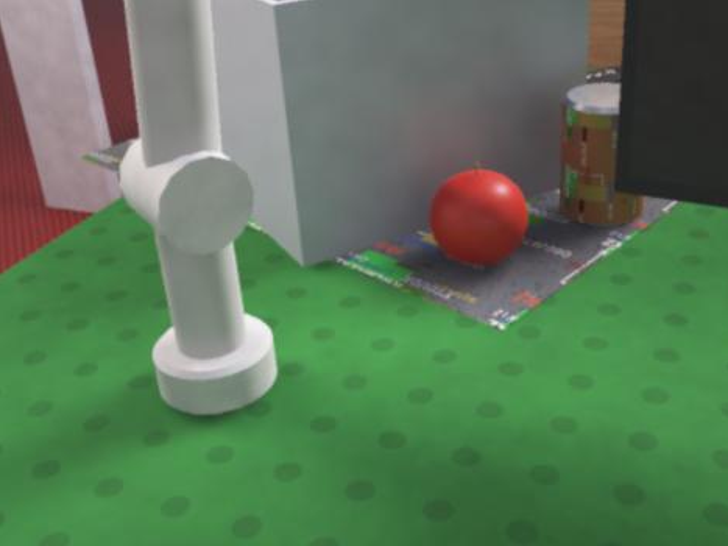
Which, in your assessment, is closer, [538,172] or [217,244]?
[217,244]

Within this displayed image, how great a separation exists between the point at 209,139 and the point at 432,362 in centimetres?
22.2

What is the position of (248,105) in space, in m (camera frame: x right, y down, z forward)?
(-0.099, -0.144, 0.781)

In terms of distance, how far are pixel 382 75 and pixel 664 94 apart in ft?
0.871

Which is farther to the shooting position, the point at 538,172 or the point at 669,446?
the point at 538,172

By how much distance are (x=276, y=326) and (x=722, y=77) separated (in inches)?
14.15

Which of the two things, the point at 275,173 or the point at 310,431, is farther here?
the point at 275,173

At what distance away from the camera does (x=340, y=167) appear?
75.1 cm

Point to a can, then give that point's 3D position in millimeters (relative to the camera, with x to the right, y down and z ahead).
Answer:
[593, 159], at (193, -95, 766)

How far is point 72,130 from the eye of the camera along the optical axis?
258.0 centimetres

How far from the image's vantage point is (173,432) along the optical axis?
59.2 centimetres

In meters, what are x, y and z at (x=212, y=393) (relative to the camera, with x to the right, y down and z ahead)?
(-0.098, 0.078, 0.593)

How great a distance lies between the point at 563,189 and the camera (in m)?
0.806

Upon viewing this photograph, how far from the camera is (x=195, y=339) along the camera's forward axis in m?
0.594

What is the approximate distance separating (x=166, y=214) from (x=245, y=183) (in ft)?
0.171

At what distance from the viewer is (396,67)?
738 millimetres

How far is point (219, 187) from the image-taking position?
542 millimetres

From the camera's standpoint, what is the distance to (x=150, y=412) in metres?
0.613
